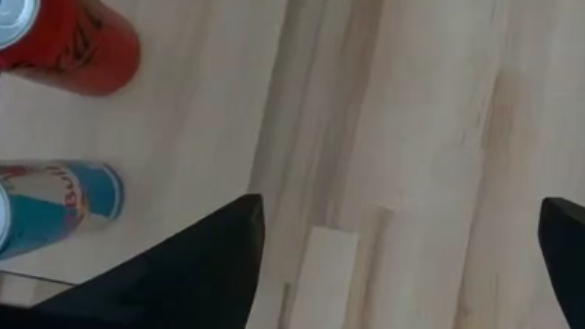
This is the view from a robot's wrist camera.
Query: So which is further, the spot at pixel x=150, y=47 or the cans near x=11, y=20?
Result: spot at pixel x=150, y=47
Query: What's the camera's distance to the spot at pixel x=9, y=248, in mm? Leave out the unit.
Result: 262
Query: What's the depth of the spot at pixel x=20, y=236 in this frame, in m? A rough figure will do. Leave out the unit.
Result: 0.27
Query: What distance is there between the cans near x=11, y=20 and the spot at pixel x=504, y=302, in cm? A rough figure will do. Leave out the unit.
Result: 40
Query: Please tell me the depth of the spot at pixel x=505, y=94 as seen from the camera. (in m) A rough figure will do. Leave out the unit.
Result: 0.40
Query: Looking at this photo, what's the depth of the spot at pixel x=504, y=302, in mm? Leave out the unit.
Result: 403
